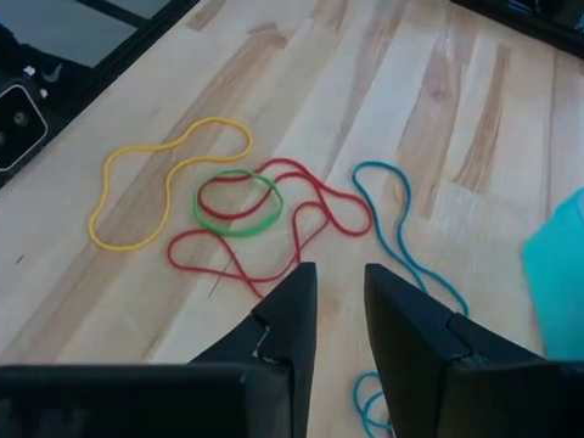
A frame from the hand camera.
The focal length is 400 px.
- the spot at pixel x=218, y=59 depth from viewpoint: 0.352 meters
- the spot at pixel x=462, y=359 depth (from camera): 0.059 meters
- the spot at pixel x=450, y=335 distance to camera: 0.066 meters
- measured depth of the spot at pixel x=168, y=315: 0.238 meters
